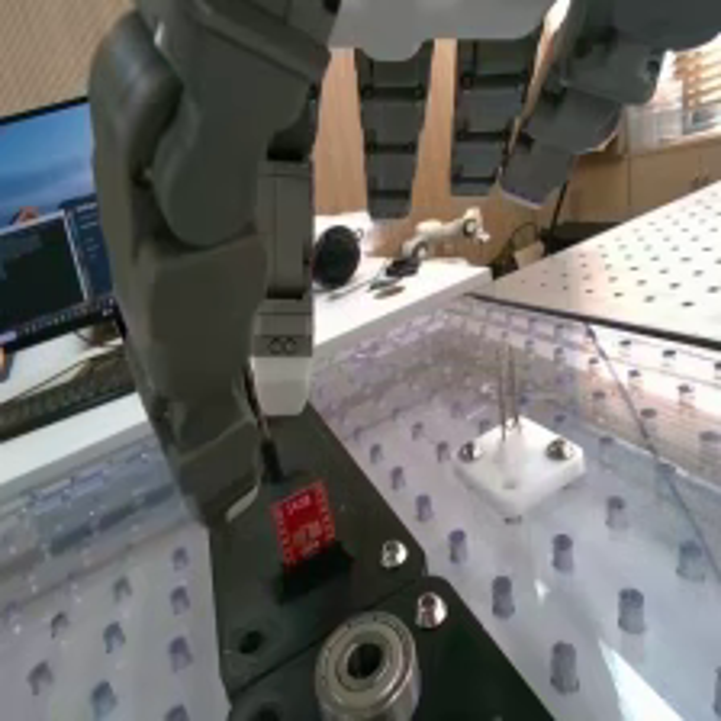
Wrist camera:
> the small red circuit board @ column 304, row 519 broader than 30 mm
Nope.
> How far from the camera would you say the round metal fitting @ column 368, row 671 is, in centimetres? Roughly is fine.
Looks like 11 cm.
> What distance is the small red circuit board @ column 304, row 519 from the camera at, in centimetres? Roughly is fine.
The small red circuit board @ column 304, row 519 sits about 15 cm away.
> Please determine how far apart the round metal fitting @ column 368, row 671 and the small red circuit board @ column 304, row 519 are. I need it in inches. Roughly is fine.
The distance is about 2 in.
